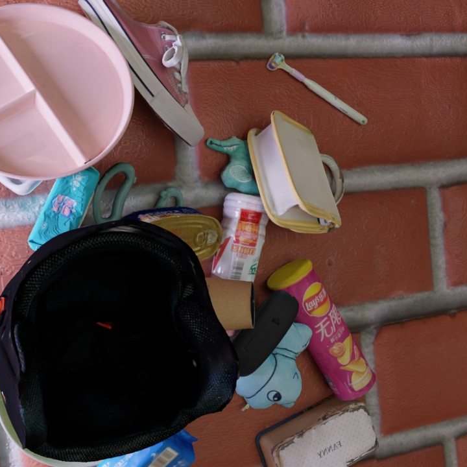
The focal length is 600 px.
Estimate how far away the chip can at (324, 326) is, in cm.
87.8
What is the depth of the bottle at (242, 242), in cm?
83.6
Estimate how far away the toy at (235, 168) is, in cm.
84.7
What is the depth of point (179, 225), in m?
0.77
